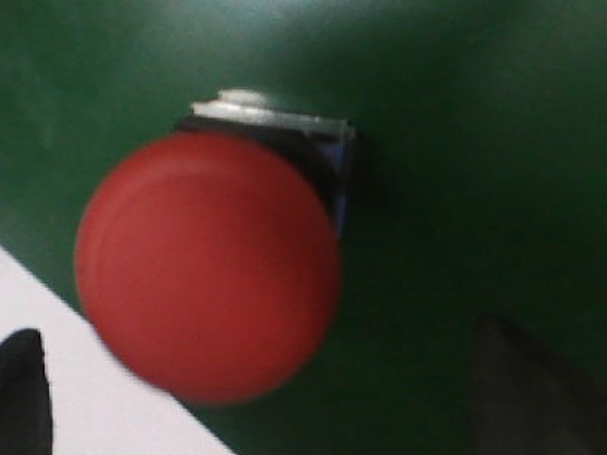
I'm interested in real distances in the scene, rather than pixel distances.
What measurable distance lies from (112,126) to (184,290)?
0.08 meters

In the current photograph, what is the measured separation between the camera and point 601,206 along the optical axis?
169 mm

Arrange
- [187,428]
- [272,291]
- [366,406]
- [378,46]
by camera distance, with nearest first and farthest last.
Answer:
1. [272,291]
2. [378,46]
3. [366,406]
4. [187,428]

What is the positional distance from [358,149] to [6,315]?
0.17 meters

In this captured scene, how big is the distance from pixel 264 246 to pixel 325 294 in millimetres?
12

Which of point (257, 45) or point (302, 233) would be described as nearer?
point (302, 233)

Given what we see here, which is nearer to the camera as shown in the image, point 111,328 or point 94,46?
point 111,328

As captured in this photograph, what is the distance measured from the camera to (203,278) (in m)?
0.10

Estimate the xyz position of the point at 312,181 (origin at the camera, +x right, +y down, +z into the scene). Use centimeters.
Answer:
(0.2, -0.9, 14.6)

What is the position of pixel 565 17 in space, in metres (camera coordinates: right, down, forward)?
(0.056, -0.045, 0.159)

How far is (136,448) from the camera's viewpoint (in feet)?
0.91

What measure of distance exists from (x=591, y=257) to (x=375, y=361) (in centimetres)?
5.5

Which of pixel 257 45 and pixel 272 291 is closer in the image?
pixel 272 291

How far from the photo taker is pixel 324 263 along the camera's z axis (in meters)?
0.11

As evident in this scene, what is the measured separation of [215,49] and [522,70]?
68 mm

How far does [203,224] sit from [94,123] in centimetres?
8.4

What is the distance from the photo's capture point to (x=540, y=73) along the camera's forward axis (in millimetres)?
162

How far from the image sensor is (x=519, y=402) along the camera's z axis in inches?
3.96

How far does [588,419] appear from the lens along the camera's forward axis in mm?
87

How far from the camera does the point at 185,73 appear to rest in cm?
16.8

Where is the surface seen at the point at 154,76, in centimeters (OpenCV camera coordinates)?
(-3.5, -3.5, 16.9)

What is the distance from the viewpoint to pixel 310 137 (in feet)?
0.50

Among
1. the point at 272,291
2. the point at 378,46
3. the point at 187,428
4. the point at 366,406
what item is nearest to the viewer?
the point at 272,291
